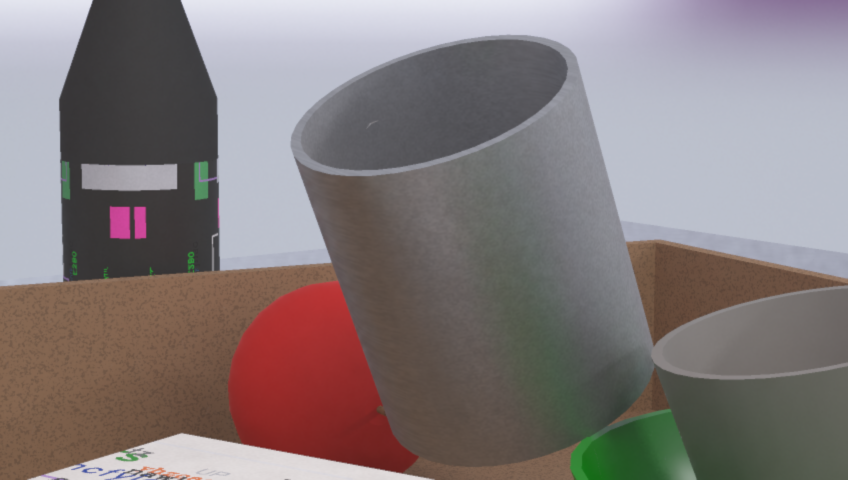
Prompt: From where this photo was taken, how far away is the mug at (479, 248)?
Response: about 45.6 centimeters

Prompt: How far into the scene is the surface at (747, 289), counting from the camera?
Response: about 68.4 centimeters

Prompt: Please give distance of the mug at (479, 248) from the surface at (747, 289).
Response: about 25.5 centimeters

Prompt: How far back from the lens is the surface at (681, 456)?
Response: about 51.6 centimeters

